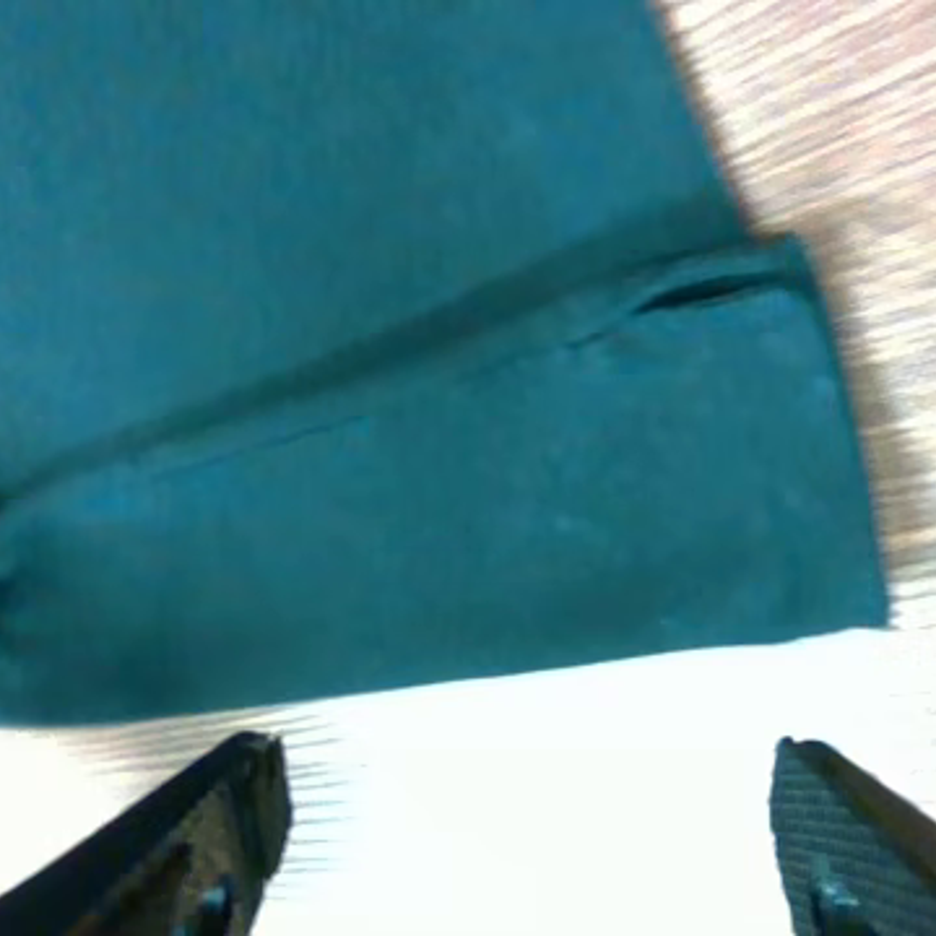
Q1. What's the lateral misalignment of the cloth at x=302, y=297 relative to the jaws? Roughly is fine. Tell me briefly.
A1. Approximately 0.06 m left.

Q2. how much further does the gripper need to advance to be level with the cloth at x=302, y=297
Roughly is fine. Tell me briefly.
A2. Approx. 0.16 m.

